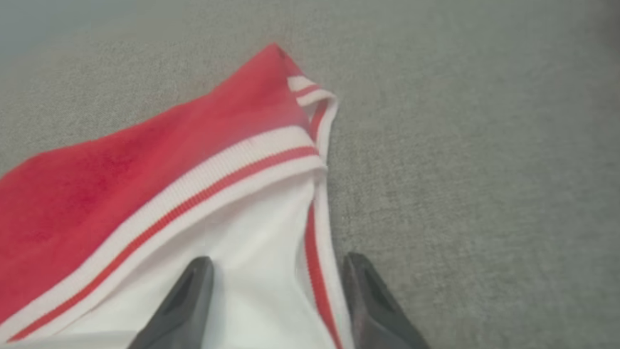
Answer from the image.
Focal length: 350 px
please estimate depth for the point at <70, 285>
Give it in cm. About 9.9 centimetres.
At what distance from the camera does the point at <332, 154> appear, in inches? About 4.8 inches.
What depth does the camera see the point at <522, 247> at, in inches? About 3.6 inches.
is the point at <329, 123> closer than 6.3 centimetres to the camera No.
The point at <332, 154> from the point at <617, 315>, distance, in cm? About 8.2 centimetres.
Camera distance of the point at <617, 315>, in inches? About 3.1 inches.
